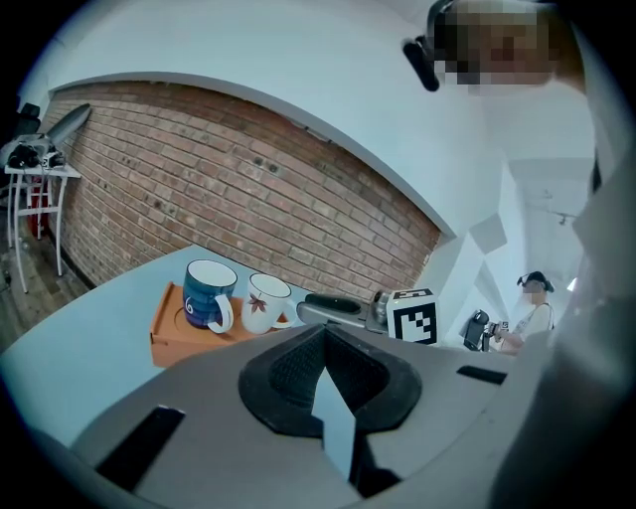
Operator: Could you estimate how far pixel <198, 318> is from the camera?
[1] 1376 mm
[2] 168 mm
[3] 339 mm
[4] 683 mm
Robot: 2
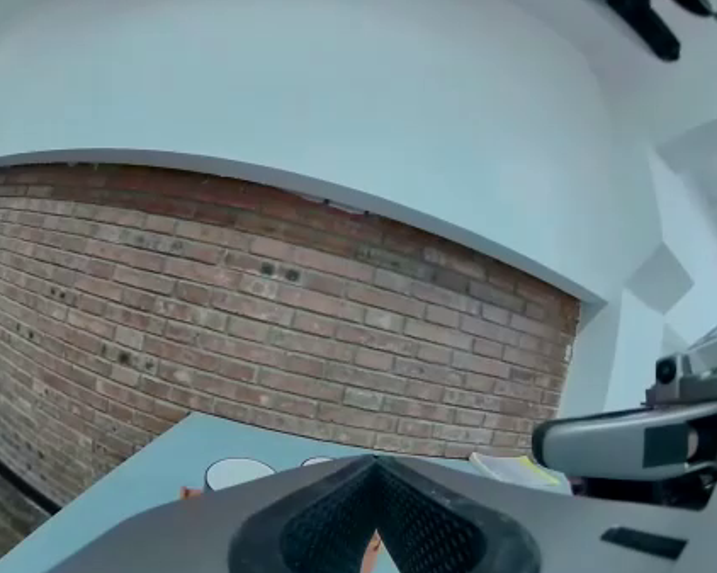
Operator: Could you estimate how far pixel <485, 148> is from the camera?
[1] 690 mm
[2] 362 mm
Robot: 1
